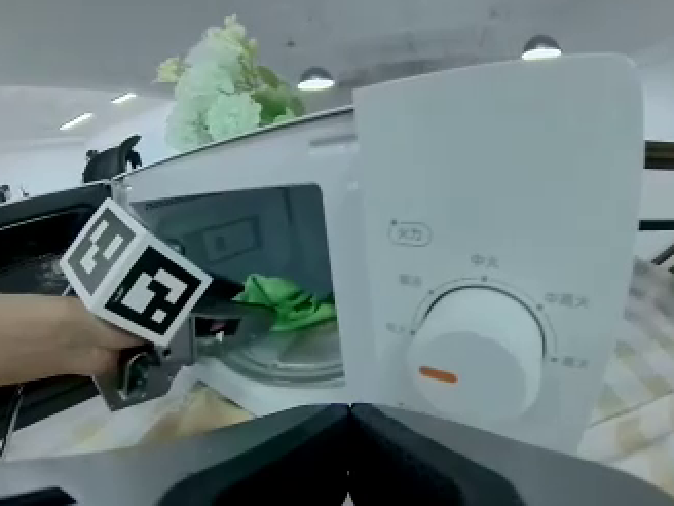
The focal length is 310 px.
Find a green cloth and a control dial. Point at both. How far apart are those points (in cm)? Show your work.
Green cloth: pixel (294, 309), depth ≈ 34.5 cm
Control dial: pixel (477, 348), depth ≈ 7.7 cm
Difference in the image plane ≈ 10.4 cm
Depth difference = 34.5 - 7.7 = 26.8 cm
Straight-line distance = sqrt(difference in the image plane^2 + depth difference^2) = sqrt(10.4^2 + 26.8^2) = 28.7 cm
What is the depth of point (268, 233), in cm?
51.6
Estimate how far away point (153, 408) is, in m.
0.296
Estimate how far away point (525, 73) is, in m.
0.064
